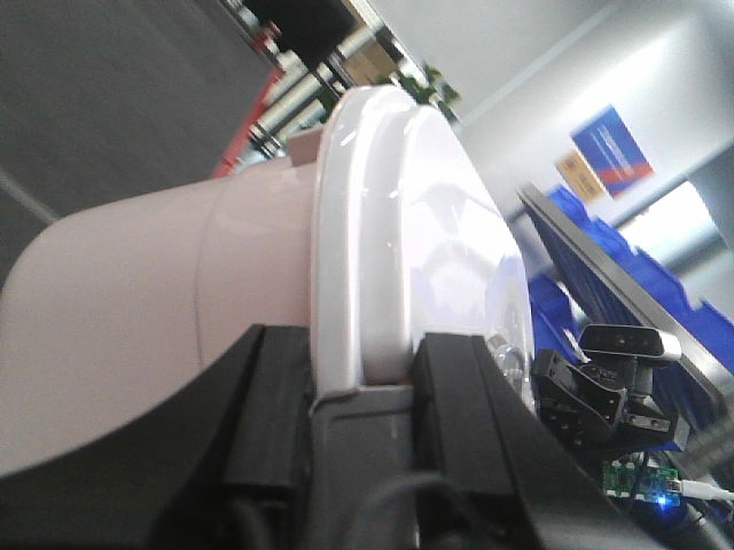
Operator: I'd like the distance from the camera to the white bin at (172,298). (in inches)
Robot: 5.7 inches
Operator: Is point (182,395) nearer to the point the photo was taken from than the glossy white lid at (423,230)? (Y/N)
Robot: Y
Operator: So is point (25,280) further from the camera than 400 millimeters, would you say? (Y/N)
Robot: N
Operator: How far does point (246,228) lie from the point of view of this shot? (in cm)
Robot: 14.3 centimeters
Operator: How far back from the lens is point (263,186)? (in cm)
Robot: 15.6 centimeters
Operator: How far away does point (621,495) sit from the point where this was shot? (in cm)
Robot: 49.6 centimeters
